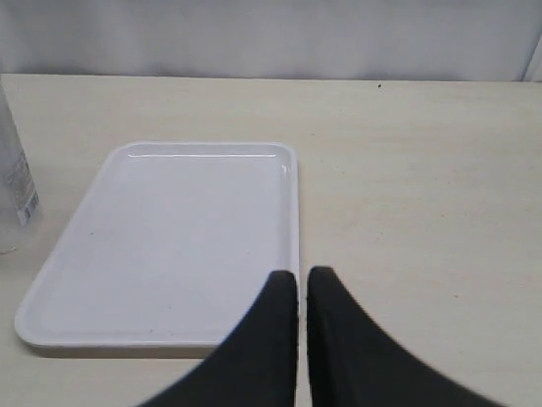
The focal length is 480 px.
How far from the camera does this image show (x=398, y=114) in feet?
1.887

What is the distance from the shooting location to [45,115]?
1.840ft

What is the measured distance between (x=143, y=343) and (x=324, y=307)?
0.799 feet

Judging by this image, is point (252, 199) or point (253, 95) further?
point (253, 95)

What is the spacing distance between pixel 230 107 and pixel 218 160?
0.398 feet

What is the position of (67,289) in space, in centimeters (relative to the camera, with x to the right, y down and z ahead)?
(-14.5, 6.1, 35.1)

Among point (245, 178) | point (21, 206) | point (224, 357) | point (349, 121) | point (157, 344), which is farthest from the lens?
point (349, 121)

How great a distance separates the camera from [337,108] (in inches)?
23.12

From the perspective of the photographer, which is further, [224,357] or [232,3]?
[232,3]

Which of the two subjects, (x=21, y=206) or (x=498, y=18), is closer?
(x=21, y=206)

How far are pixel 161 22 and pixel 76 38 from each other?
114 millimetres

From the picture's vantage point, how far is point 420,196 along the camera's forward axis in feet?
1.457

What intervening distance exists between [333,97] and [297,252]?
0.988ft

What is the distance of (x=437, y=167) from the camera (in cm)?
48.4

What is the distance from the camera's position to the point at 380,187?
453mm

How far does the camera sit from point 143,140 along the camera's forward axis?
517mm

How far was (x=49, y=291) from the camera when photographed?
1.144ft

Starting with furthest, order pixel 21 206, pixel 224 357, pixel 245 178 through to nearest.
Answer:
pixel 245 178 > pixel 21 206 > pixel 224 357

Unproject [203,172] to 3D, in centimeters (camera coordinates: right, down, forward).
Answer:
(-6.6, -3.1, 47.3)

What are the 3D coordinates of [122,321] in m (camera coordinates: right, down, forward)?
(-0.099, 0.078, 0.329)

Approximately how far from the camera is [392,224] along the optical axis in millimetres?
412

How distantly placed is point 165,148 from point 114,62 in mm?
220

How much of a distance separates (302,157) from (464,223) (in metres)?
0.169
